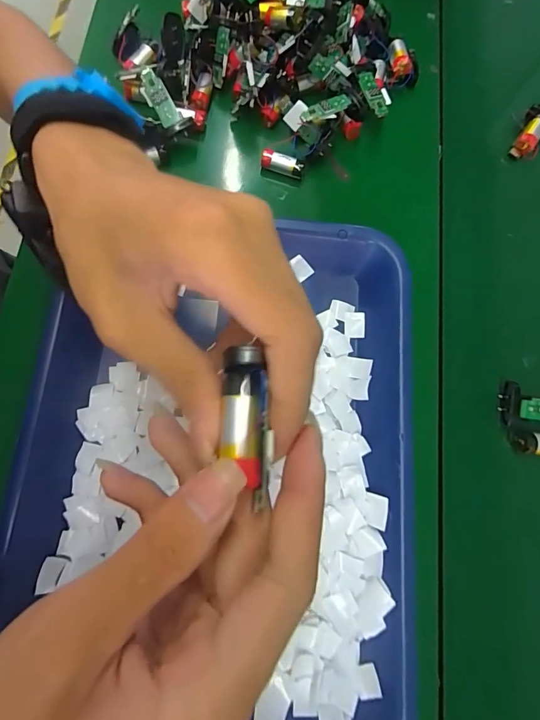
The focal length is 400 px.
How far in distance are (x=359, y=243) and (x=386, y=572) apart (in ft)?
0.73

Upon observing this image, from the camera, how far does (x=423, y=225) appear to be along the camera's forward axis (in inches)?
19.70

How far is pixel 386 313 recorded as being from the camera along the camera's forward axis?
309 mm

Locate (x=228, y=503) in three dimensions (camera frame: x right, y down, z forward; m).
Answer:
(-0.013, 0.042, 0.127)

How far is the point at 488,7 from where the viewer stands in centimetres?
53.7

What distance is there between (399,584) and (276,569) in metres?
0.18

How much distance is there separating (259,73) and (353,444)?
1.009ft

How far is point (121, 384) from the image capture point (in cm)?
29.1

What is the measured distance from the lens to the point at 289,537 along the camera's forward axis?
12.5cm

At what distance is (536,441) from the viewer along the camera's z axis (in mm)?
303

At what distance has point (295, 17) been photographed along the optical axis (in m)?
0.28

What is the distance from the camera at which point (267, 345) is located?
124 millimetres

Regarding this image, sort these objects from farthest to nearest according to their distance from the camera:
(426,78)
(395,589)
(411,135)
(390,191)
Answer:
(390,191)
(411,135)
(426,78)
(395,589)

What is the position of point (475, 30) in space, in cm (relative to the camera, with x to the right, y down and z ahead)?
(31.5, -50.7, 55.4)

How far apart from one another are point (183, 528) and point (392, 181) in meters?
0.48

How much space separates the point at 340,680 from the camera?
270 mm

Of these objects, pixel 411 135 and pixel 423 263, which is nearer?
pixel 411 135

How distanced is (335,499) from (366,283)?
6.29 inches

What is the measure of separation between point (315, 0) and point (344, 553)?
0.41m

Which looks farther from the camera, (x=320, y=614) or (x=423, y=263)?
(x=423, y=263)

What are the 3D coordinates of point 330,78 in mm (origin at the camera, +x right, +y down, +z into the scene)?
(53, -246, 316)

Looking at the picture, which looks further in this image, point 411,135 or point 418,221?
point 418,221

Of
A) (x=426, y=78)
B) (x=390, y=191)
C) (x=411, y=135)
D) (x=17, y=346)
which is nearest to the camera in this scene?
(x=17, y=346)
